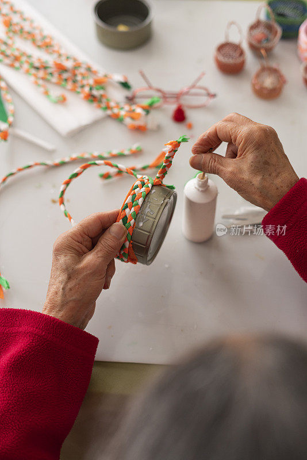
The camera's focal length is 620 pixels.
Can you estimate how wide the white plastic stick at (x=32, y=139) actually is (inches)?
0.4 in
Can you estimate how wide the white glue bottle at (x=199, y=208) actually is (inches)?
1.7 in
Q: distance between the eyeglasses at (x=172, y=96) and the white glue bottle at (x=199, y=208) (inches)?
10.5 in
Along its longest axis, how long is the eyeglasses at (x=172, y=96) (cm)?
14.4 cm
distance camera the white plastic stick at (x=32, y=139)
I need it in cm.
96.8 cm
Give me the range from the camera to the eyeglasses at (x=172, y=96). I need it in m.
1.011 m
